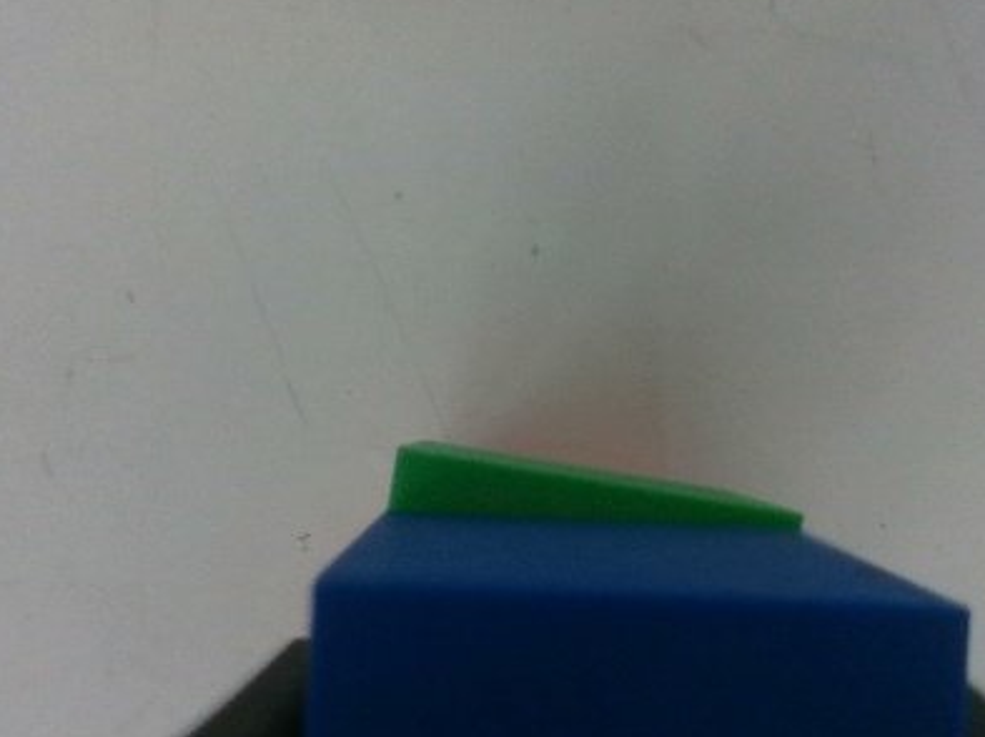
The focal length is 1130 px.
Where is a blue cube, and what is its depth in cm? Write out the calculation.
Location: (627, 700)
Endpoints: (309, 700), (963, 700)
Span in the image = 963 - 309 = 654 px
Actual span ≈ 5.6 cm
Depth = focal length * actual span / span in the image = 1130 * 5.6 / 654 = 9.7 cm
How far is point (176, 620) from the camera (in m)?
0.22
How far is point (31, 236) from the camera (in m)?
0.22
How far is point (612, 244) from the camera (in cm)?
23.2
